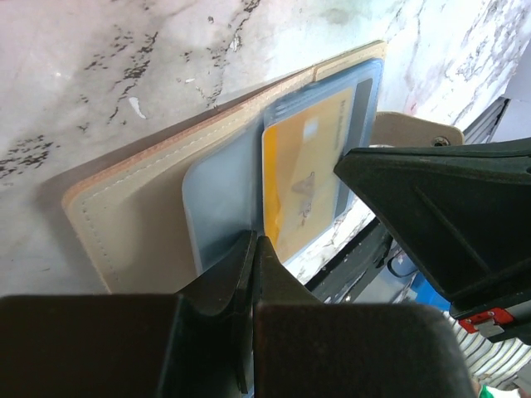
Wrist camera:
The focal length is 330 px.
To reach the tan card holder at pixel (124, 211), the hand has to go left.
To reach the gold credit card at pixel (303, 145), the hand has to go right.
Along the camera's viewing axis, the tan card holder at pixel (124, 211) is 9 centimeters out.
